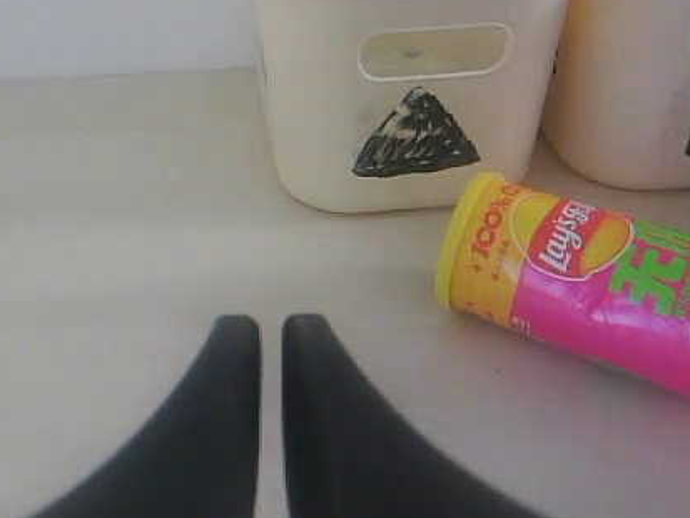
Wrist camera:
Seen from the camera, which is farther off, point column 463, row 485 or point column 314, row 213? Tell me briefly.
Point column 314, row 213 sits farther back.
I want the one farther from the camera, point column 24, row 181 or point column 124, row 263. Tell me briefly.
point column 24, row 181
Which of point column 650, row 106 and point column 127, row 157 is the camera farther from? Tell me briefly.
Point column 127, row 157 is further.
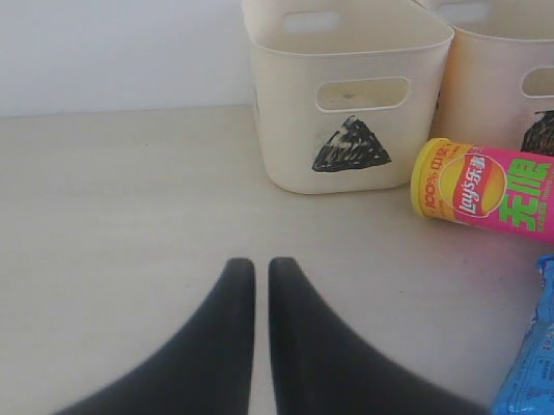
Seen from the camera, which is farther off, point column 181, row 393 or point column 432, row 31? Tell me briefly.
Point column 432, row 31 sits farther back.
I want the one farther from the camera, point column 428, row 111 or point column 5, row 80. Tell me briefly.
point column 5, row 80
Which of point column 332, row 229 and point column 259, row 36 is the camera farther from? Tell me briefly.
Point column 259, row 36 is further.
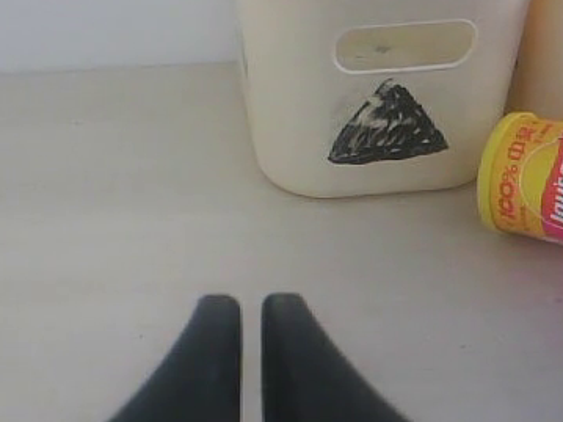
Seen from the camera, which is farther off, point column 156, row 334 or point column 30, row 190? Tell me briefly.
Point column 30, row 190 sits farther back.
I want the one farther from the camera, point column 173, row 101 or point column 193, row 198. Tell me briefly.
point column 173, row 101
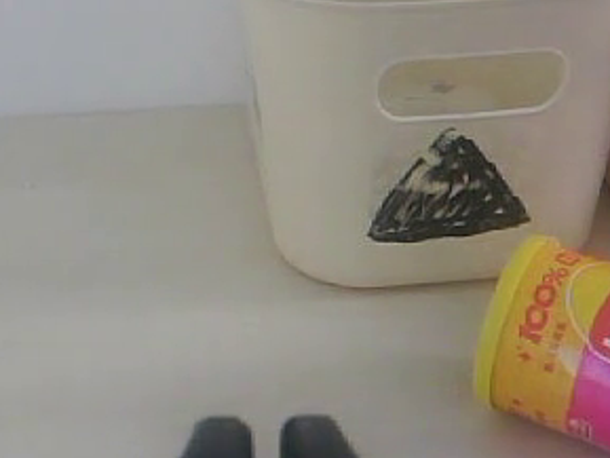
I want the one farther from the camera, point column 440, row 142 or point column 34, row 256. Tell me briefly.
point column 34, row 256
